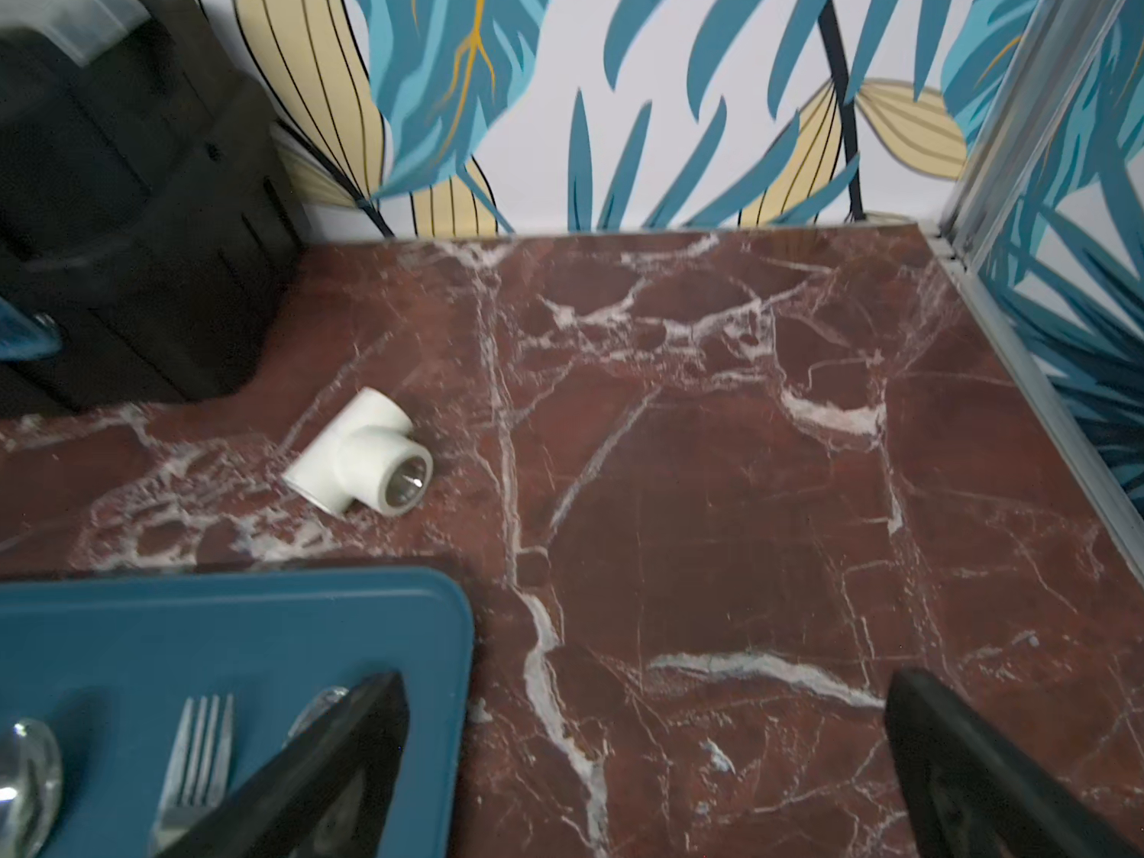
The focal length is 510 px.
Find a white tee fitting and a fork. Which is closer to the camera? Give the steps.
White tee fitting: pixel (361, 462), depth ≈ 26.3 cm
Fork: pixel (193, 793), depth ≈ 20.5 cm
Compare the depths: 20.5 < 26.3
Answer: fork
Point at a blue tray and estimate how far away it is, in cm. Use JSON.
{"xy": [92, 656], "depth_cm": 23.7}
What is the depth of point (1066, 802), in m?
0.063
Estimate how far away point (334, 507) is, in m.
0.274
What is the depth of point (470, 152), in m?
0.426
